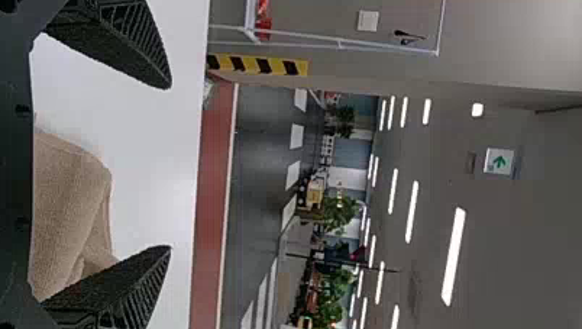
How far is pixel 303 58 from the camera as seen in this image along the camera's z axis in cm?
210.6

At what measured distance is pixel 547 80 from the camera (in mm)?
1858

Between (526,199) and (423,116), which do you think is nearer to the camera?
(526,199)

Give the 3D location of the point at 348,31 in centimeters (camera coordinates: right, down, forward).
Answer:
(37.4, -87.3, 204.9)

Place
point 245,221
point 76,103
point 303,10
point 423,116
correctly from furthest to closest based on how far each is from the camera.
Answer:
point 423,116 > point 245,221 > point 303,10 > point 76,103

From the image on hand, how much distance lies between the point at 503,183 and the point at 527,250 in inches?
28.82

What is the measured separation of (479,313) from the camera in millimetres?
3127

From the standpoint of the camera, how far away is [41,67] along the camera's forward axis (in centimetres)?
31.6

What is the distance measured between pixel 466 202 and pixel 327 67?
277.1 centimetres

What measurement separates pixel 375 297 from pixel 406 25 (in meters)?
8.626

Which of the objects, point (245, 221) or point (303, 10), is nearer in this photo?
point (303, 10)

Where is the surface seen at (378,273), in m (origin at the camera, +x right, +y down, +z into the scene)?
(2.540, 3.155, 9.017)

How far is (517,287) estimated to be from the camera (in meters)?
2.572

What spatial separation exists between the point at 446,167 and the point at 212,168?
3580mm

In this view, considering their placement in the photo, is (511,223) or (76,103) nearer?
(76,103)

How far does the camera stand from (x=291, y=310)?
10.379m

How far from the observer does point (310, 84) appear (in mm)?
2569

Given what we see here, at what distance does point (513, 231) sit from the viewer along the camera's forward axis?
2.734 meters

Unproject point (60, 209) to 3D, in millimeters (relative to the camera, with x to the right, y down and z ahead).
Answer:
(-240, 47, 326)

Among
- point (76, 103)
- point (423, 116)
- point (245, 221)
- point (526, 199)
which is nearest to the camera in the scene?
point (76, 103)

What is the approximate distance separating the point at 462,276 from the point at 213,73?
3528 mm

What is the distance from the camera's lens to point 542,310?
226.0 centimetres

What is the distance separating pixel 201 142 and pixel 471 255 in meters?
3.151
